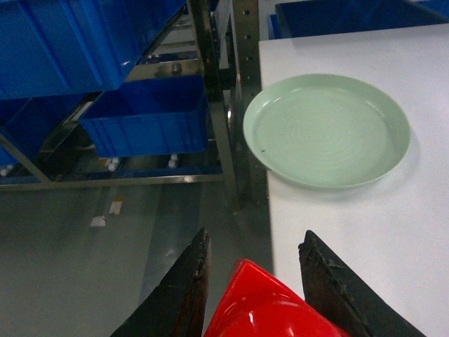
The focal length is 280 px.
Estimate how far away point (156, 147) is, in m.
0.991
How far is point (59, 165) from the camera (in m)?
1.037
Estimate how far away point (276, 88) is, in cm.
39.6
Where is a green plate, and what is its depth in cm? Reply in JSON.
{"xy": [326, 130], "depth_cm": 36.3}
